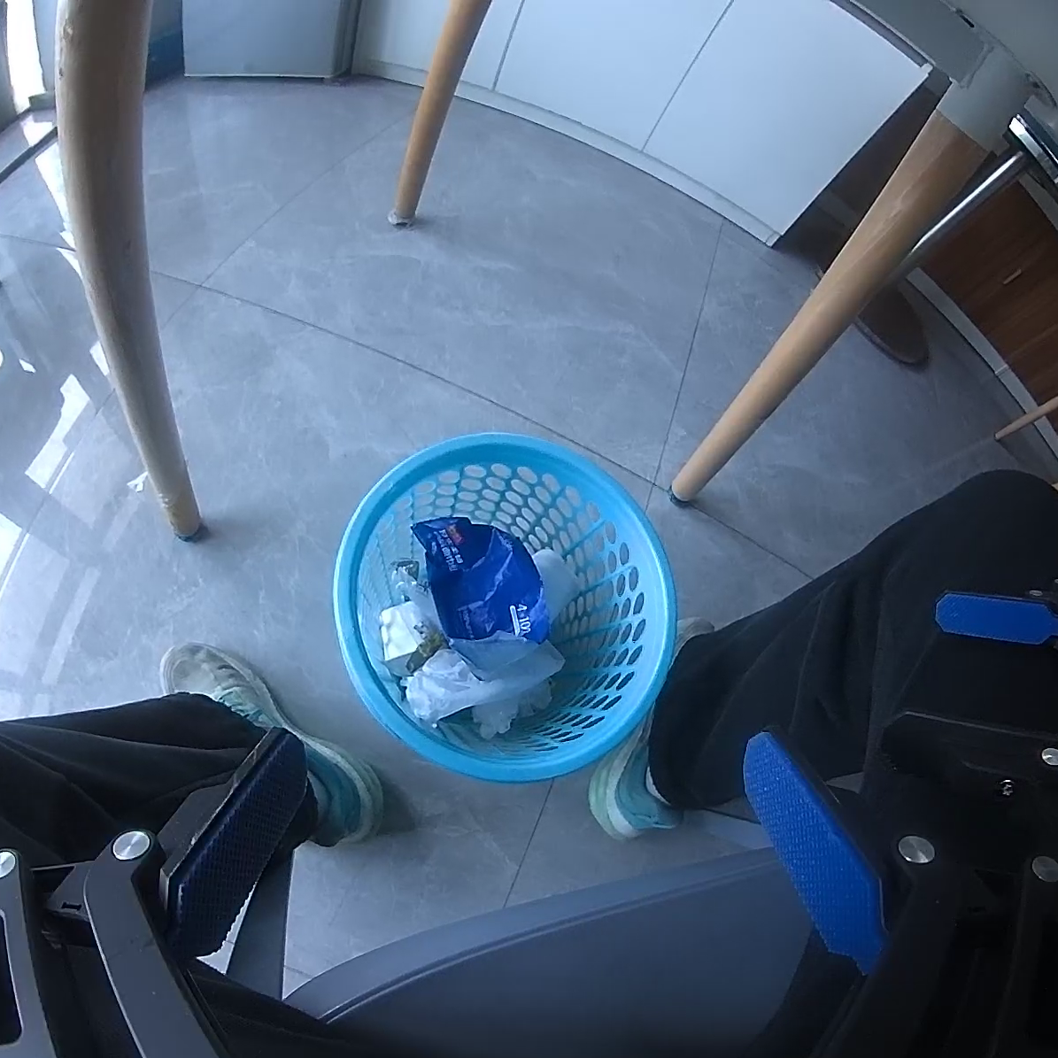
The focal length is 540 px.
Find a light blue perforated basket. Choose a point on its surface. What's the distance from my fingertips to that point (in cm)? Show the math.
Where the fingertips would meet: at (523, 725), depth ≈ 13.1 cm
Light blue perforated basket: at (606, 709), depth ≈ 44.0 cm
Ahead = object depth - fingertip depth = 44.0 - 13.1 = 30.9 cm
Right of the fingertips ≈ 6.8 cm
Down from the fingertips ≈ 7.0 cm
Straight-line distance = √(ahead² + right² + down²) = √(30.9² + 6.8² + 7.0²) = 32.4 cm
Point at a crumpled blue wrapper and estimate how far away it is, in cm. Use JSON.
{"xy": [486, 581], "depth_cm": 46.2}
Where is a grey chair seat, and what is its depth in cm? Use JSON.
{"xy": [561, 957], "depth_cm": 16.8}
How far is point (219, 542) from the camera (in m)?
0.585
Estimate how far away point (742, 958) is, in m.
0.181
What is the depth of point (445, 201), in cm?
82.2
